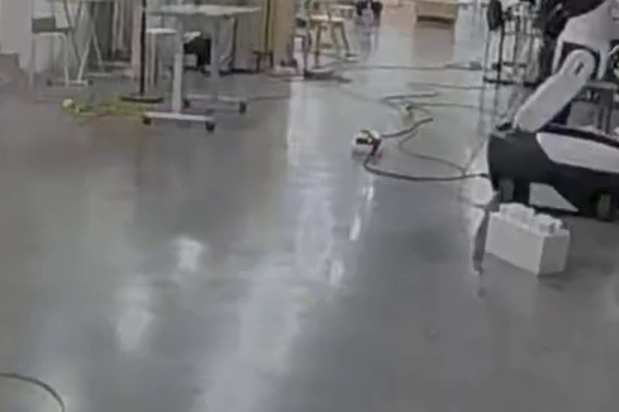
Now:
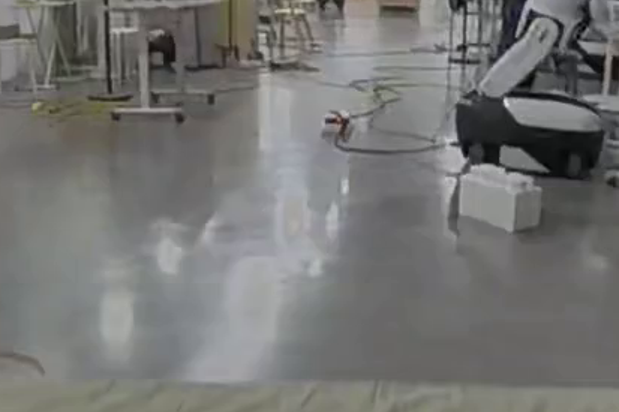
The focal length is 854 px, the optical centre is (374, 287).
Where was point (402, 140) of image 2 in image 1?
[432, 166]
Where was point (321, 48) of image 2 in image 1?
[356, 58]
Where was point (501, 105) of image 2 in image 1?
[534, 140]
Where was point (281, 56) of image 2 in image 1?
[315, 64]
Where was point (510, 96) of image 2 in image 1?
[543, 131]
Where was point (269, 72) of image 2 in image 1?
[301, 81]
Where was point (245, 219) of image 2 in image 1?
[268, 242]
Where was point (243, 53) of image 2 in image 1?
[278, 59]
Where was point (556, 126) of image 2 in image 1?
[588, 165]
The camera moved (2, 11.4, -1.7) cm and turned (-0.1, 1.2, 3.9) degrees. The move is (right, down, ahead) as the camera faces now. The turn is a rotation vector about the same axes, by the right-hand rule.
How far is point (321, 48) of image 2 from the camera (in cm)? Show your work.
Same point in image 1: (356, 58)
Lens distortion: too large to triangulate
Depth by eye ≈ 664.9 cm
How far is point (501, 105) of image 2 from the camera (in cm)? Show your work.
Same point in image 1: (534, 140)
Lens distortion: small
Corrected for the turn = (534, 140) rotated by (0.1, -1.2, -3.9) degrees = (505, 129)
Parallax in y = 129 − 105 = 24 px
Pixels from centre = 129 − 287 = -158 px
Depth = (focal length × move down − pixels from centre × move ahead) ÷ parallax = (854 × 11.4 − (-158) × (-1.7)) ÷ 24 = (9735.6 − 268.6) ÷ 24 = 9467 ÷ 24 = 394.5 cm
